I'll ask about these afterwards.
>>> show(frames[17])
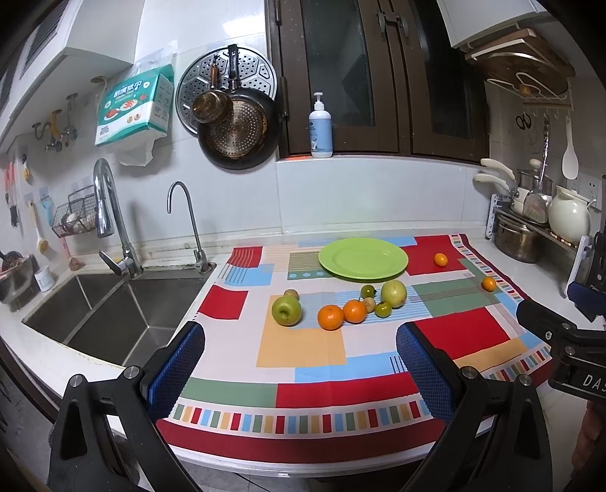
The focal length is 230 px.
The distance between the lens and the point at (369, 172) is 23 inches.
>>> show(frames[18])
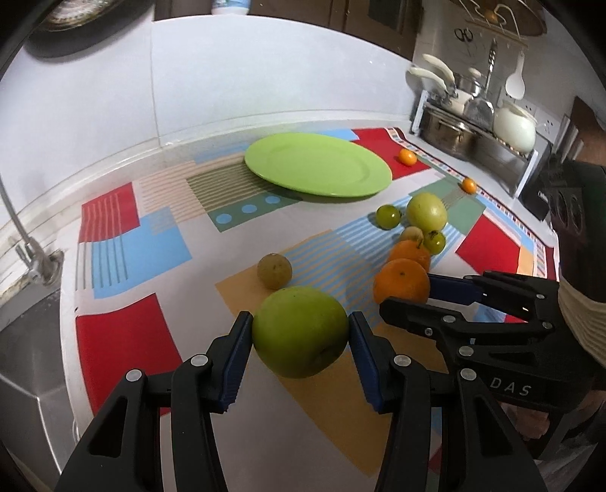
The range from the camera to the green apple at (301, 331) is 4 inches.
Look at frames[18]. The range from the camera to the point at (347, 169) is 13 inches.
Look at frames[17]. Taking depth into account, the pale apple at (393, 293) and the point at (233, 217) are 19 inches apart.
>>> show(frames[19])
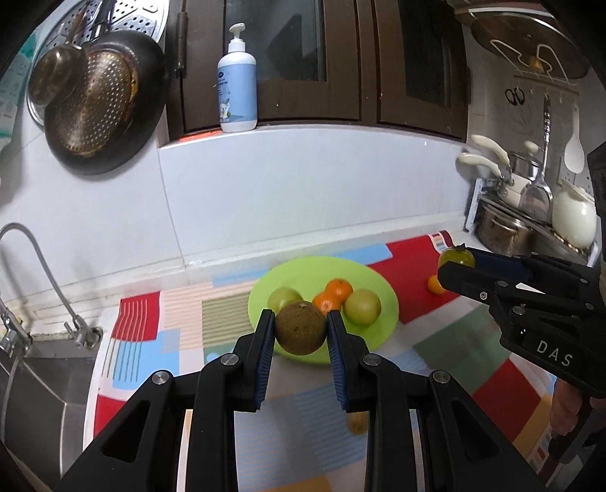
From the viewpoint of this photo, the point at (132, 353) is 10 inches away.
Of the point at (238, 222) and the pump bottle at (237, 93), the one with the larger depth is the point at (238, 222).
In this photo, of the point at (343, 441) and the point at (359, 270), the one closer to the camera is the point at (343, 441).
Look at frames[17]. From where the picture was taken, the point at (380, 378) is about 10 inches away.
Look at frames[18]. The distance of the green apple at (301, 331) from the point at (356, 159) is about 13 inches.
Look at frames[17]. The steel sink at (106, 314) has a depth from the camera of 17 inches.
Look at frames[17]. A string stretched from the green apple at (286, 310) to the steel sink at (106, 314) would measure 20 inches.
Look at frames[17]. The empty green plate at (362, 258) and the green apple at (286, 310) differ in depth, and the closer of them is the green apple.
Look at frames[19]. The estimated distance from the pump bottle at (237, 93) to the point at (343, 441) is 18 inches.
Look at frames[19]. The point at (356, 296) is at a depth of 12 inches.
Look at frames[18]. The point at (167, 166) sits 11 inches from the camera.
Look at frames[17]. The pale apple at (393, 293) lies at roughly 15 inches from the camera.
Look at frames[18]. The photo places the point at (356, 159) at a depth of 14 inches.
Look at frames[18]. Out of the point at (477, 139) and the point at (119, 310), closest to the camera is the point at (119, 310).
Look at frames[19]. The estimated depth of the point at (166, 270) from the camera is 14 inches.
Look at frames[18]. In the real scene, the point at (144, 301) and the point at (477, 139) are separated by 34 inches, point to point.
